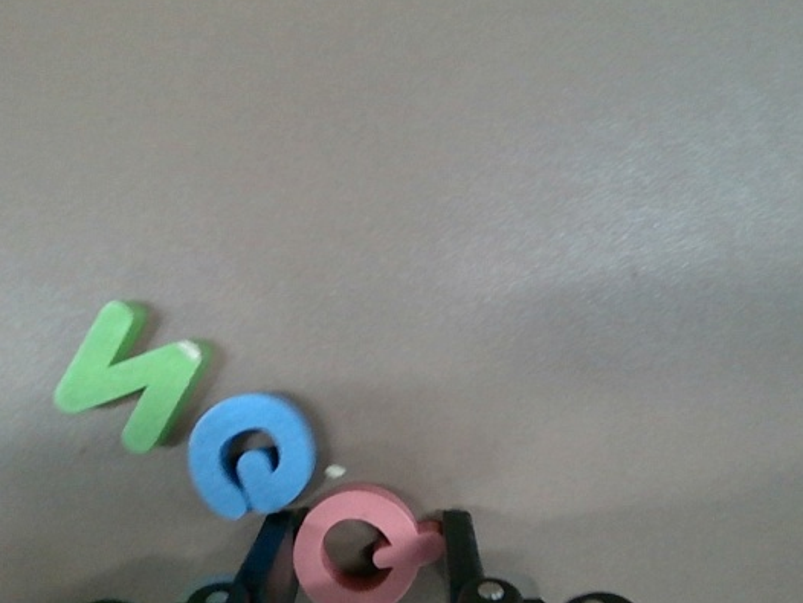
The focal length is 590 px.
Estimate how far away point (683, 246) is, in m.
0.158
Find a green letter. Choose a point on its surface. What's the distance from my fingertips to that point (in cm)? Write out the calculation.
Where the fingertips would meet: pixel (367, 542), depth ≈ 16.4 cm
Green letter: pixel (103, 374), depth ≈ 15.1 cm
Ahead = object depth - fingertip depth = 15.1 - 16.4 = -1.3 cm
Right of the fingertips ≈ -6.7 cm
Down from the fingertips ≈ -4.8 cm
Total distance = sqrt(ahead^2 + right^2 + down^2) = sqrt((-1.3)^2 + (-6.7)^2 + (-4.8)^2) = 8.3 cm
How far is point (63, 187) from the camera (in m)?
0.160
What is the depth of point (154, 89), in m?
0.160
